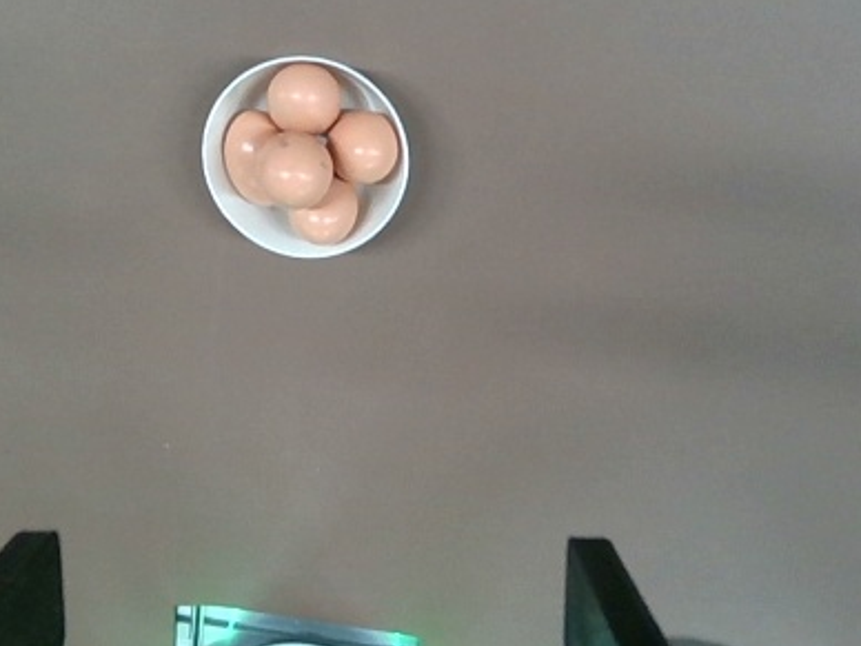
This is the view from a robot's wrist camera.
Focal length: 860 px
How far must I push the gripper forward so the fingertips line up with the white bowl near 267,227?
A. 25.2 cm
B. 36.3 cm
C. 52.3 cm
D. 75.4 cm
B.
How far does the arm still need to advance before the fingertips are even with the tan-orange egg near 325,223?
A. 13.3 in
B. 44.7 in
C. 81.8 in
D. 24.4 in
A.
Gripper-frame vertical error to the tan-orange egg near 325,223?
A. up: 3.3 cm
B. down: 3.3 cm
A.
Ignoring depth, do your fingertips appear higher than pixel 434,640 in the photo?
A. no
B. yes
B.
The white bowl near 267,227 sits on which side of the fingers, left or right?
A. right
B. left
B.
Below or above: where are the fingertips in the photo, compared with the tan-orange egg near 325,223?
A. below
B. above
A.
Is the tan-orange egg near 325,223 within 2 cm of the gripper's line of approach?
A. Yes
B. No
B.
